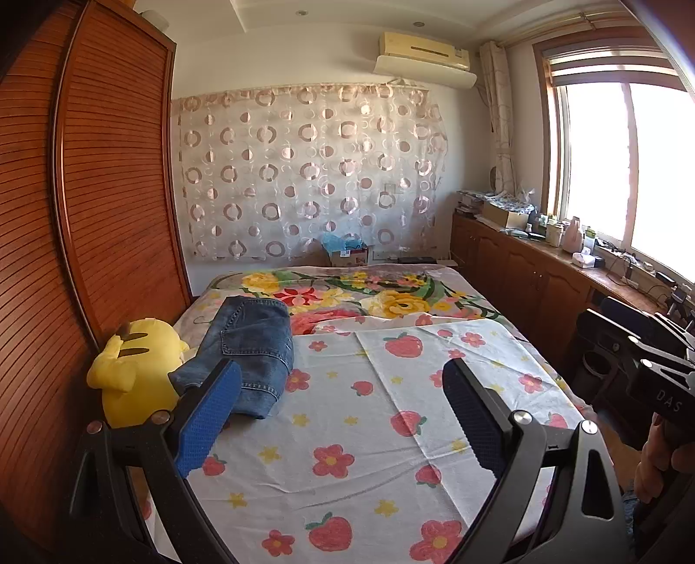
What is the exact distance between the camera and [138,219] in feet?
2.638

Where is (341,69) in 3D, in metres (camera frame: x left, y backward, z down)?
(-0.004, -1.582, -1.744)

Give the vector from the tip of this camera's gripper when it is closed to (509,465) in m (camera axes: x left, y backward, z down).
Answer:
(-0.045, 0.081, 0.012)

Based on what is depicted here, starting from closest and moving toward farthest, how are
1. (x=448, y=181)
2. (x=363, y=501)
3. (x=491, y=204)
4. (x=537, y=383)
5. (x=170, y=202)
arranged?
(x=363, y=501)
(x=537, y=383)
(x=170, y=202)
(x=491, y=204)
(x=448, y=181)

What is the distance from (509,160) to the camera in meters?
1.641

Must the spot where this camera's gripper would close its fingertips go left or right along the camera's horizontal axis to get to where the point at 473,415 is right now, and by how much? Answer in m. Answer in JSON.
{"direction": "right", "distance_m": 0.049}

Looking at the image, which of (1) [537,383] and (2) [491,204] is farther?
(2) [491,204]

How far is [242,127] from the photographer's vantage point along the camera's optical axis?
1.686m

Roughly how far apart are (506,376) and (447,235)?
203.5 cm

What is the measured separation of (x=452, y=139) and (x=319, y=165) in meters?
1.174

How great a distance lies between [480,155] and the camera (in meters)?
1.955

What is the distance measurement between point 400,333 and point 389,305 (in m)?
0.684

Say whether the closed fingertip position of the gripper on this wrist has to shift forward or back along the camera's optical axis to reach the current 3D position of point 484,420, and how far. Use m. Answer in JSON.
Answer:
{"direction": "back", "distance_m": 0.057}

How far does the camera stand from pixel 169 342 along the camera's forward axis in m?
0.659

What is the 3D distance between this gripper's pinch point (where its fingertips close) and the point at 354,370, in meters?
0.335

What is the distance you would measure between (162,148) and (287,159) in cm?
109.7

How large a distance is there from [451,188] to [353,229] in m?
0.933

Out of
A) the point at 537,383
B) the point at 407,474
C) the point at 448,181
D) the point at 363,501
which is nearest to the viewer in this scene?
the point at 363,501

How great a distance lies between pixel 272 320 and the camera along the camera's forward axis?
47.6cm

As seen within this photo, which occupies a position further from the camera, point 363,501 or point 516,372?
point 516,372

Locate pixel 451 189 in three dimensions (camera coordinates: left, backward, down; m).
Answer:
(-0.962, -2.065, -0.873)

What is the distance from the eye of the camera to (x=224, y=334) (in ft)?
1.465

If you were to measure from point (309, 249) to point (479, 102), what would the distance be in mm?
2098

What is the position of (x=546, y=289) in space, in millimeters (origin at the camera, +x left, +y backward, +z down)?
(-1210, -1241, -9)

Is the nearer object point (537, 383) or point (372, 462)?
point (372, 462)

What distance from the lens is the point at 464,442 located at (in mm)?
296

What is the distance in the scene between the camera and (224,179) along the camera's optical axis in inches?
72.41
